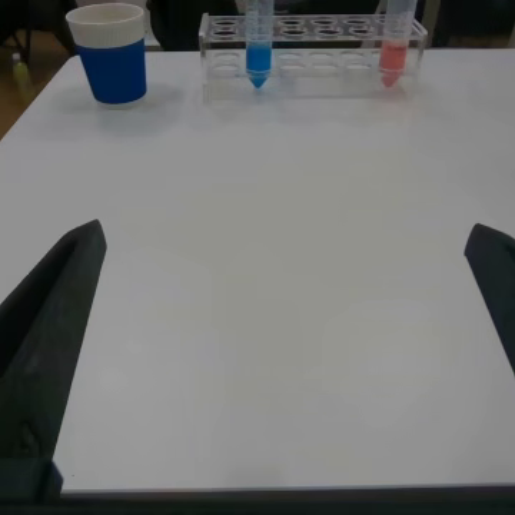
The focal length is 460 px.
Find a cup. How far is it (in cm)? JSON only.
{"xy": [112, 56], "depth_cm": 46.3}
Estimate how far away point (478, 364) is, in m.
0.256
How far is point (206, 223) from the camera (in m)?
0.354
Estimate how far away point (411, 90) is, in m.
0.539
